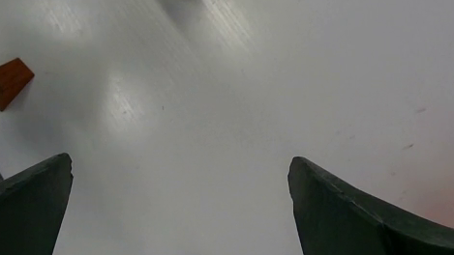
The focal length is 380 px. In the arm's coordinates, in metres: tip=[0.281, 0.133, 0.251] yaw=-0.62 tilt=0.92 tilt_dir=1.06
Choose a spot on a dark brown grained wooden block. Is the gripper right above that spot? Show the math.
Dark brown grained wooden block: at (5, 80)
Where the gripper would land: (224, 143)
Gap right in the image ≈ -0.231 m
Gap up in the image ≈ 0.066 m
Image right, in the arm's axes = (cos(yaw), sin(yaw)) = (cos(-0.62), sin(-0.62)) = (0.814, -0.581)
Image up, in the arm's axes = (-sin(yaw), cos(yaw)) = (0.581, 0.814)
Move = gap right × image right + gap up × image up = -0.231 × (0.814, -0.581) + 0.066 × (0.581, 0.814) = (-0.150, 0.188) m
Target = tip + move = (0.281, 0.133) + (-0.150, 0.188) = (0.131, 0.321) m
Distance to move = √((-0.150)² + 0.188²) = 0.241 m
Lined up (within 0.02 m)? 0.241 ≥ 0.02, so no
